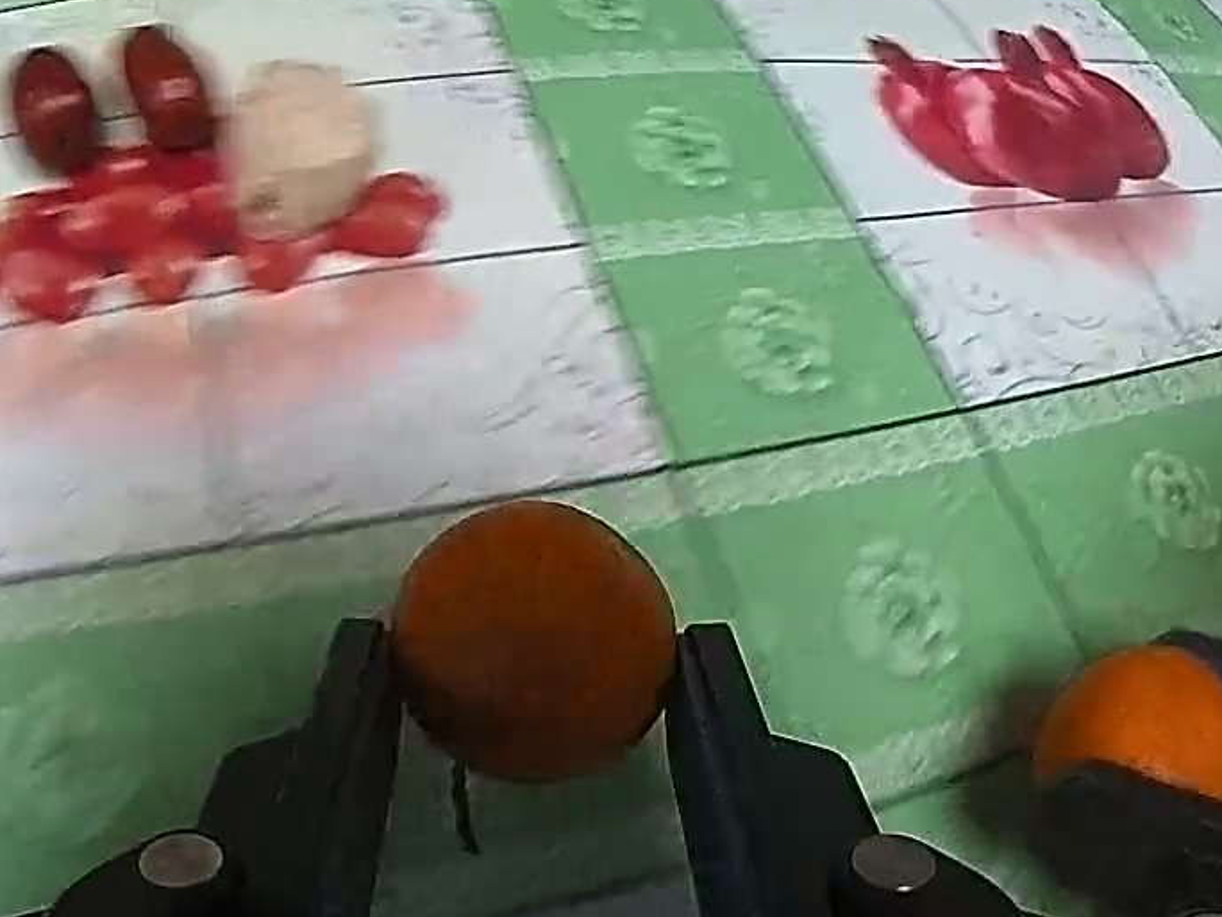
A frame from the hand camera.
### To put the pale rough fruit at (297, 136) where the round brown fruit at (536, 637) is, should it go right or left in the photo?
Right.

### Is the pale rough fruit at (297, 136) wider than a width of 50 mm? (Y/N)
N.

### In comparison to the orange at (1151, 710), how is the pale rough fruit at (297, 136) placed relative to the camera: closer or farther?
Farther.

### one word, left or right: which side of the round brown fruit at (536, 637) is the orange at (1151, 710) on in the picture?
Right.

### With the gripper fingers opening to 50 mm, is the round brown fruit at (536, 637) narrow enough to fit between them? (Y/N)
Y.

